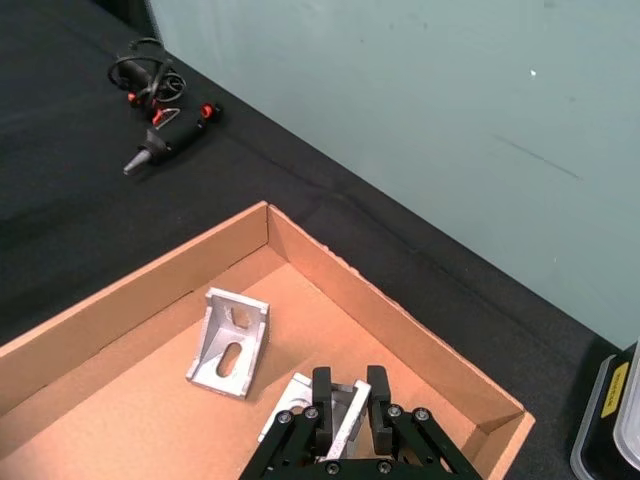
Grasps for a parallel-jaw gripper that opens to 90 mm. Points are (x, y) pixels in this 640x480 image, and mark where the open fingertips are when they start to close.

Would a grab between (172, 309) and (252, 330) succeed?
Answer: No

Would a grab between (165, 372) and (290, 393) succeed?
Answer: No

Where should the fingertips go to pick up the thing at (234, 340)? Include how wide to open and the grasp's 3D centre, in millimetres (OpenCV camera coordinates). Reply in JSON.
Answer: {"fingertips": [[183, 336], [277, 365]], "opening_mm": 57, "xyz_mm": [-51, 63, 225]}

